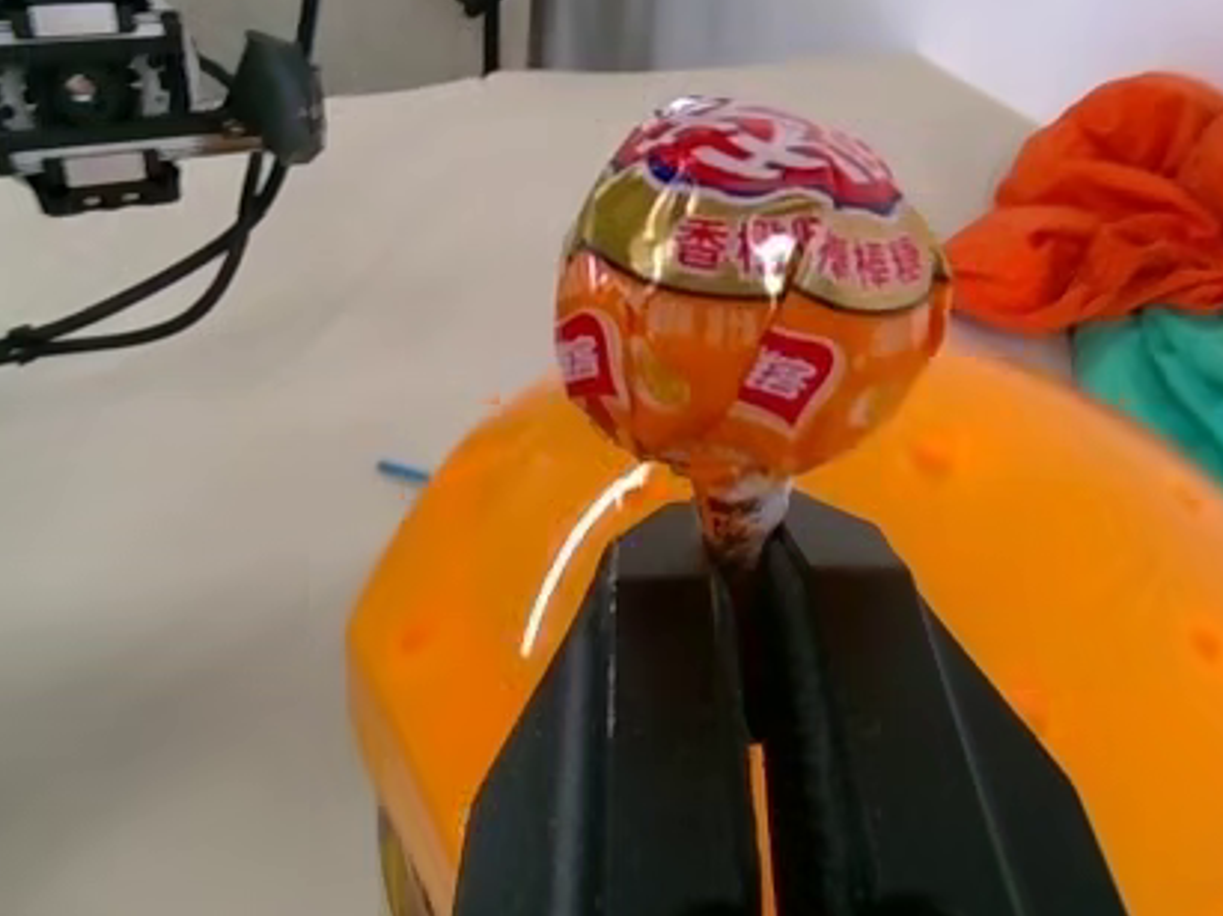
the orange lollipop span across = 25 mm.
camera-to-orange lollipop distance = 74 mm.
